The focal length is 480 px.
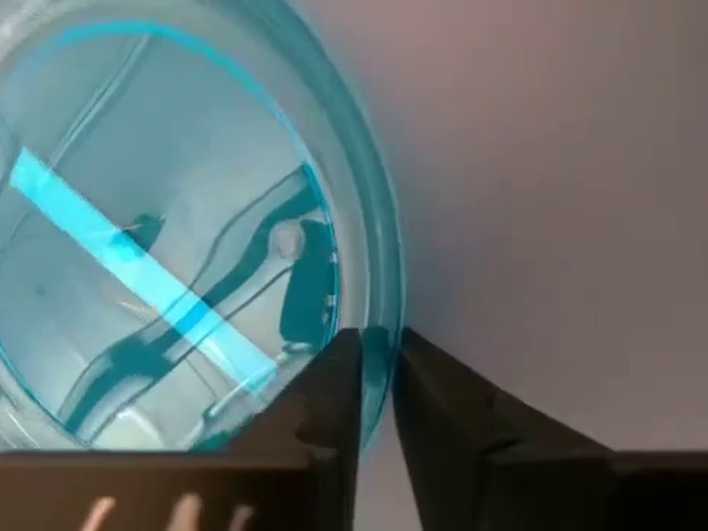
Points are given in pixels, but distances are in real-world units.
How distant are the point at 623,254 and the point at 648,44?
3.8 centimetres

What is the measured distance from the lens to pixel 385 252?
10.7 cm

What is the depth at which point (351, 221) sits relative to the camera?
10.8 centimetres

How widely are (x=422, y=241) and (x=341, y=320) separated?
2.7 centimetres

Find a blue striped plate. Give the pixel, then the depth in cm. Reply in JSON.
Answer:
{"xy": [117, 235], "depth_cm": 12.4}

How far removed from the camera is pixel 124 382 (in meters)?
0.13

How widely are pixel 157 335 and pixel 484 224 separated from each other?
0.09 meters

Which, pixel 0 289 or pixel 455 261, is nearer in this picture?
pixel 455 261

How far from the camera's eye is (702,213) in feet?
0.30

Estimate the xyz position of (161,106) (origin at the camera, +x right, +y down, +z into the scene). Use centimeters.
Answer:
(-4.7, -3.8, 11.3)

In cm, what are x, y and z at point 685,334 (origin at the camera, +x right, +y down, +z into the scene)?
(6.4, 1.3, 9.5)

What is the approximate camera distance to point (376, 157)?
0.10 metres

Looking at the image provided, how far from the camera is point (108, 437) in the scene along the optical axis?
0.14 meters

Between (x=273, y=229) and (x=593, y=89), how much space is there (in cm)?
7.1

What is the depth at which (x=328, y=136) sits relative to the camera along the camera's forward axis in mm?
105

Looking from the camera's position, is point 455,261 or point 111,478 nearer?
point 111,478

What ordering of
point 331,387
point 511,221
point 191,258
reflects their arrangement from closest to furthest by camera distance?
point 331,387 < point 511,221 < point 191,258

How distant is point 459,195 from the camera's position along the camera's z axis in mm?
101
